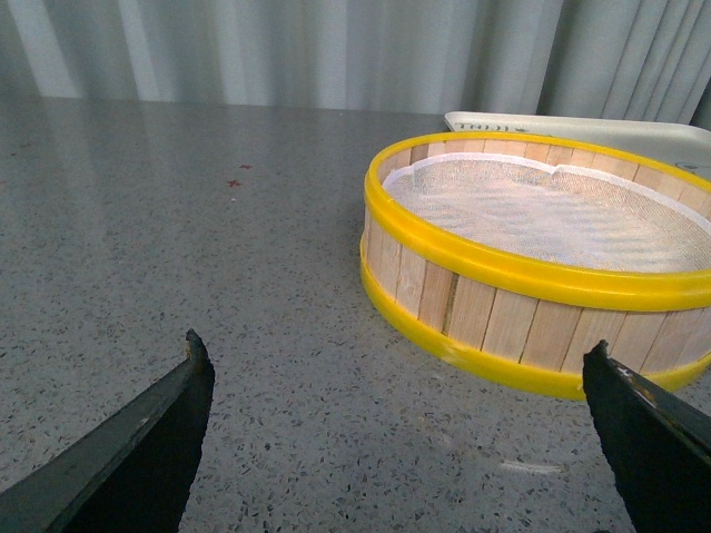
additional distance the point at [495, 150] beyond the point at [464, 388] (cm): 15
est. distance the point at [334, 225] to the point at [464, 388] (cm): 18
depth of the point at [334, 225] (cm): 35
